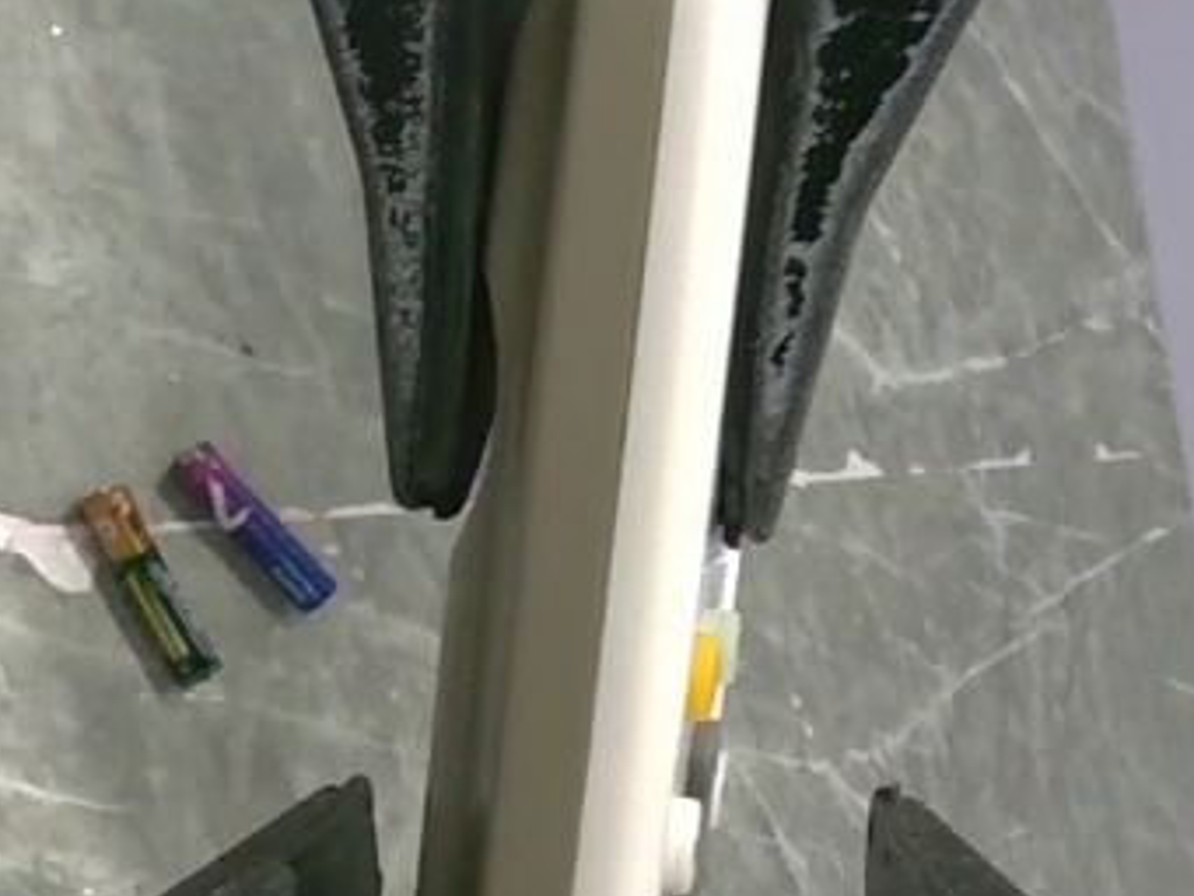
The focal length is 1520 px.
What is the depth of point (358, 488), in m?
0.35
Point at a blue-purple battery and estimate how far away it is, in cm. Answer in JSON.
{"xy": [215, 488], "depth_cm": 31.7}
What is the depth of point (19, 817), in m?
0.29
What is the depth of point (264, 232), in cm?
34.4
